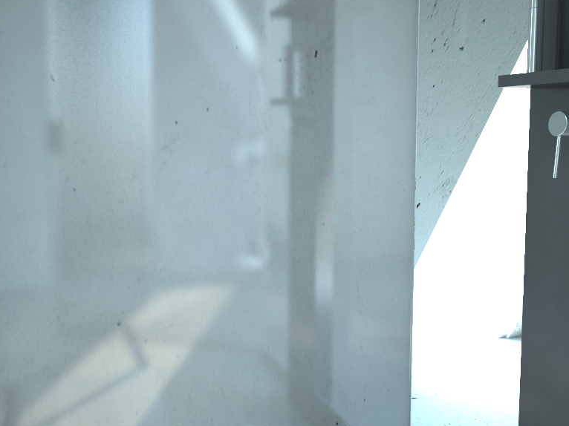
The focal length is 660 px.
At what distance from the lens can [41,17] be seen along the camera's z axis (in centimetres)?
130

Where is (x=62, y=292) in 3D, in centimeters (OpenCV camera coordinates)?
(-45, 16, 138)

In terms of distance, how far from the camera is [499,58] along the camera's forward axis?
1.30m

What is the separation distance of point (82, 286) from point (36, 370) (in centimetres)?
19

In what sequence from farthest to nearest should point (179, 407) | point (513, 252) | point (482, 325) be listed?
point (179, 407), point (482, 325), point (513, 252)

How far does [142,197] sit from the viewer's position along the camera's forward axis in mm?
1409

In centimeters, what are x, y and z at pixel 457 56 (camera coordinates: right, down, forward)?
(38, -35, 143)

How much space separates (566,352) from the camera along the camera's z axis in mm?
1092

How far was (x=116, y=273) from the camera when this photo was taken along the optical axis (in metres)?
1.41

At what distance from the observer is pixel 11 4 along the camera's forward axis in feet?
4.19

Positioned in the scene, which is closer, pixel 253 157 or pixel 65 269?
pixel 65 269

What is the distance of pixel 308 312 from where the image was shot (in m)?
1.58

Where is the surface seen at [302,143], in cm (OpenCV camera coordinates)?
(4, -16, 152)

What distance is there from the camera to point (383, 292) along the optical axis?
1.64 metres

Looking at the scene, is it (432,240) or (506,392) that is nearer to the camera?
(506,392)

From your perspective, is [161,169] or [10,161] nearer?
[10,161]

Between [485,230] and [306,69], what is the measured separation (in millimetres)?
538

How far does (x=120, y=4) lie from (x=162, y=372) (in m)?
0.79

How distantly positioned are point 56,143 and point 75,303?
33 centimetres

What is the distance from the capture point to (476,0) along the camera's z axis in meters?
1.36

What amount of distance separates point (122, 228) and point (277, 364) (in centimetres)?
49

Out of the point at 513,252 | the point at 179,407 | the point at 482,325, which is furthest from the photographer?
the point at 179,407

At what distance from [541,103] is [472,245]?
1.33 feet
